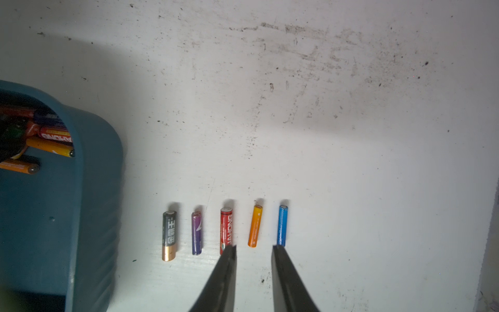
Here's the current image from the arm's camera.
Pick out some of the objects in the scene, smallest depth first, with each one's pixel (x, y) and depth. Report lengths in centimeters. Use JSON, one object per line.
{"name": "red battery", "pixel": [52, 133], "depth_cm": 17.4}
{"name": "black and copper battery", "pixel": [169, 246], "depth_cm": 18.8}
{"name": "red battery", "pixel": [226, 221], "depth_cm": 19.0}
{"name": "purple battery", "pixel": [196, 216], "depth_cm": 19.2}
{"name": "orange battery", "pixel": [257, 211], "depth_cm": 19.6}
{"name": "blue battery", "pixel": [282, 229], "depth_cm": 19.9}

